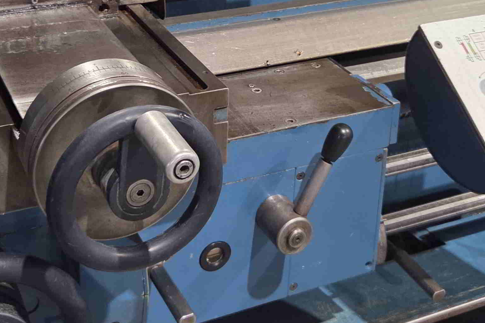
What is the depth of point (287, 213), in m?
0.866
